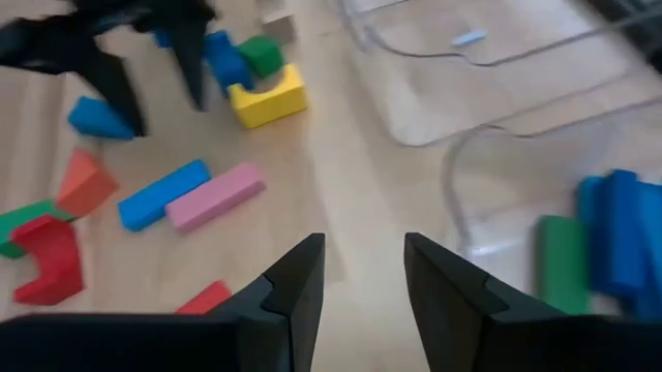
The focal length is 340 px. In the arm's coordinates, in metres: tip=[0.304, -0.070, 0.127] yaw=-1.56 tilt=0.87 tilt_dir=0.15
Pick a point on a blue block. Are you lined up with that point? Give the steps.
Blue block: at (143, 207)
Where the gripper would land if lowered vertically: (381, 308)
Offset right in the picture ~ -0.182 m
Offset up in the picture ~ 0.076 m
Picture right, in the arm's axes = (cos(yaw), sin(yaw)) = (cos(-1.56), sin(-1.56)) = (0.011, -1.000)
Picture up, in the arm's axes = (-sin(yaw), cos(yaw)) = (1.000, 0.011)
Move = offset right * picture right + offset up * picture up = -0.182 * (0.011, -1.000) + 0.076 * (1.000, 0.011) = (0.074, 0.183) m
Target = tip + move = (0.304, -0.070) + (0.074, 0.183) = (0.378, 0.113) m
Distance to move = sqrt(0.074**2 + 0.183**2) = 0.197 m
Lined up (within 0.02 m)? 0.197 >= 0.02, so no
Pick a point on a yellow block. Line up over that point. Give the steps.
Yellow block: at (261, 107)
Where the gripper would land if lowered vertically: (381, 308)
Offset right in the picture ~ -0.092 m
Offset up in the picture ~ 0.161 m
Picture right, in the arm's axes = (cos(yaw), sin(yaw)) = (cos(-1.56), sin(-1.56)) = (0.011, -1.000)
Picture up, in the arm's axes = (-sin(yaw), cos(yaw)) = (1.000, 0.011)
Move = offset right * picture right + offset up * picture up = -0.092 * (0.011, -1.000) + 0.161 * (1.000, 0.011) = (0.160, 0.094) m
Target = tip + move = (0.304, -0.070) + (0.160, 0.094) = (0.464, 0.024) m
Distance to move = sqrt(0.160**2 + 0.094**2) = 0.186 m
Lined up before the move (within 0.02 m)? 0.186 >= 0.02, so no
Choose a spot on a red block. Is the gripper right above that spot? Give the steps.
Red block: at (44, 237)
Where the gripper would land if lowered vertically: (381, 308)
Offset right in the picture ~ -0.254 m
Offset up in the picture ~ 0.052 m
Picture right, in the arm's axes = (cos(yaw), sin(yaw)) = (cos(-1.56), sin(-1.56)) = (0.011, -1.000)
Picture up, in the arm's axes = (-sin(yaw), cos(yaw)) = (1.000, 0.011)
Move = offset right * picture right + offset up * picture up = -0.254 * (0.011, -1.000) + 0.052 * (1.000, 0.011) = (0.049, 0.255) m
Target = tip + move = (0.304, -0.070) + (0.049, 0.255) = (0.353, 0.185) m
Distance to move = sqrt(0.049**2 + 0.255**2) = 0.260 m
Lined up (within 0.02 m)? 0.260 >= 0.02, so no
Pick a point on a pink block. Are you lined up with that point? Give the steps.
Pink block: at (212, 199)
Where the gripper would land if lowered vertically: (381, 308)
Offset right in the picture ~ -0.125 m
Offset up in the picture ~ 0.079 m
Picture right, in the arm's axes = (cos(yaw), sin(yaw)) = (cos(-1.56), sin(-1.56)) = (0.011, -1.000)
Picture up, in the arm's axes = (-sin(yaw), cos(yaw)) = (1.000, 0.011)
Move = offset right * picture right + offset up * picture up = -0.125 * (0.011, -1.000) + 0.079 * (1.000, 0.011) = (0.078, 0.126) m
Target = tip + move = (0.304, -0.070) + (0.078, 0.126) = (0.382, 0.056) m
Distance to move = sqrt(0.078**2 + 0.126**2) = 0.148 m
Lined up (within 0.02 m)? 0.148 >= 0.02, so no
